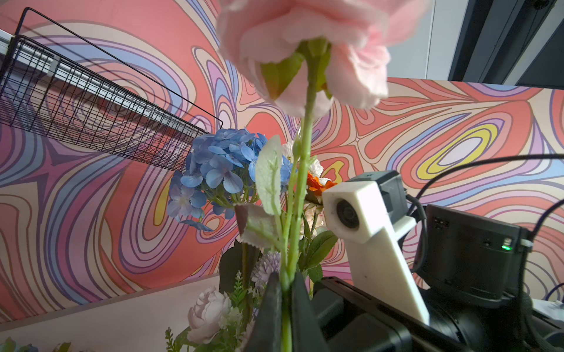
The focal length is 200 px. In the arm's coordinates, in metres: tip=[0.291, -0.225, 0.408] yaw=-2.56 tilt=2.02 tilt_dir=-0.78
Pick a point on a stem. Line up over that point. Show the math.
Stem: pixel (286, 304)
Spot straight below the gripper: (282, 287)
Offset right in the picture ≈ 0.001 m
Offset up in the picture ≈ -0.019 m
Picture right, in the arm's axes = (cos(yaw), sin(yaw)) = (cos(-2.56), sin(-2.56)) = (-0.836, -0.549)
Picture up, in the arm's axes = (-sin(yaw), cos(yaw)) = (0.549, -0.836)
Move = offset right * picture right + offset up * picture up = 0.001 * (-0.836, -0.549) + (-0.019) * (0.549, -0.836) = (-0.011, 0.015) m
Target = tip + move = (0.291, -0.225) + (-0.011, 0.015) = (0.280, -0.210) m
Distance to move = sqrt((-0.011)^2 + 0.015^2) = 0.019 m
Lined up already (within 0.02 m)? 0.019 < 0.02, so yes
